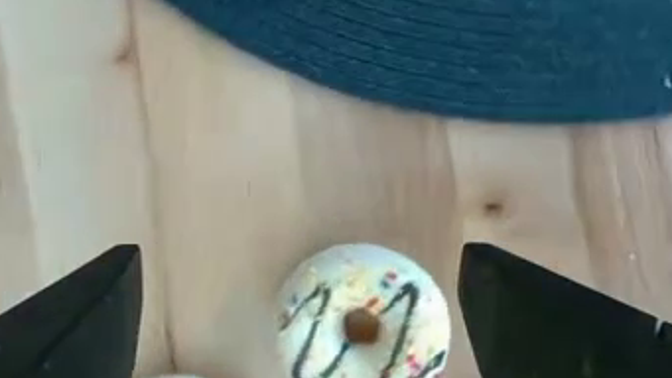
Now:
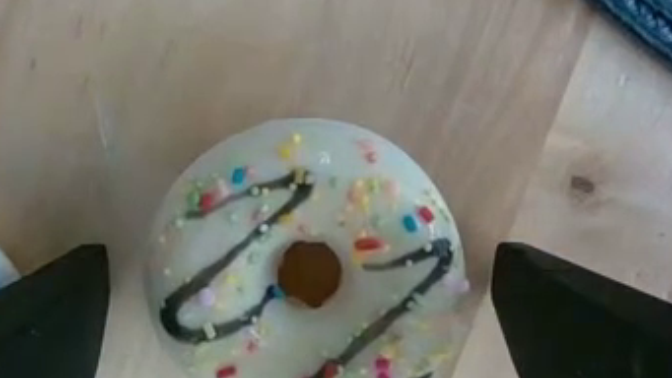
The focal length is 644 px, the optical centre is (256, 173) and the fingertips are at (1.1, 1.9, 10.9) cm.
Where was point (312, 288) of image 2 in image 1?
[365, 333]
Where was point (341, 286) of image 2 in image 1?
[377, 326]
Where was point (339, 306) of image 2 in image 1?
[379, 337]
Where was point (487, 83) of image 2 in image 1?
[410, 181]
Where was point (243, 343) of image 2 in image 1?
[339, 377]
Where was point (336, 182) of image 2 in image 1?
[339, 280]
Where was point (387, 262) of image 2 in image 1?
[386, 307]
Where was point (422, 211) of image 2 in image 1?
[389, 274]
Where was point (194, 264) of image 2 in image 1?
[295, 350]
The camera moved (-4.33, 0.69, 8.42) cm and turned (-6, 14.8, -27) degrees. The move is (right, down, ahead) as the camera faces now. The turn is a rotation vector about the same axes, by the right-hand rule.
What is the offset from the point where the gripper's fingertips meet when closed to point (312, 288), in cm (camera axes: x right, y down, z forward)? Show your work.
Same point in image 1: (365, 333)
Lens distortion: small
With the camera's turn undone = (365, 333) rotated by (6, -14.8, 27) degrees = (135, 258)
Parallax in x = 135 - 312 = -177 px
Pixels from centre = 135 - 256 = -121 px
Depth = (focal length · move right - pixels from centre · move ahead) / parallax = (644 · (-4.33) - (-121) · 8.42) / (-177) = (-2788.52 - (-1018.82)) / (-177) = -1769.7 / (-177) = 10.0 cm
Right of the camera = (x - centre x) · depth / focal length = (312 - 256) · 10.0 / 644 = 0.9 cm
Down from the camera = (y - centre y) · depth / focal length = (288 - 173) · 10.0 / 644 = 1.8 cm
From the fingertips = (right, down, depth) - fingertips = (0.9, 1.8, 10.0) - (1.1, 1.9, 10.9) = (-0.2, -0.1, -0.9) cm
Between the fingers? yes
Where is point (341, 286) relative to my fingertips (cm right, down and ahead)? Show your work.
Same point in image 1: (377, 326)
Lens distortion: small
With the camera's turn undone = (377, 326) rotated by (6, -14.8, 27) degrees = (149, 257)
Parallax in x = 149 - 341 = -192 px
Pixels from centre = 149 - 256 = -107 px
Depth = (focal length · move right - pixels from centre · move ahead) / parallax = (644 · (-4.33) - (-107) · 8.42) / (-192) = (-2788.52 - (-900.94)) / (-192) = -1887.58 / (-192) = 9.8 cm
Right of the camera = (x - centre x) · depth / focal length = (341 - 256) · 9.8 / 644 = 1.3 cm
Down from the camera = (y - centre y) · depth / focal length = (286 - 173) · 9.8 / 644 = 1.7 cm
From the fingertips = (right, down, depth) - fingertips = (1.3, 1.7, 9.8) - (1.1, 1.9, 10.9) = (0.2, -0.2, -1.1) cm
Between the fingers? yes
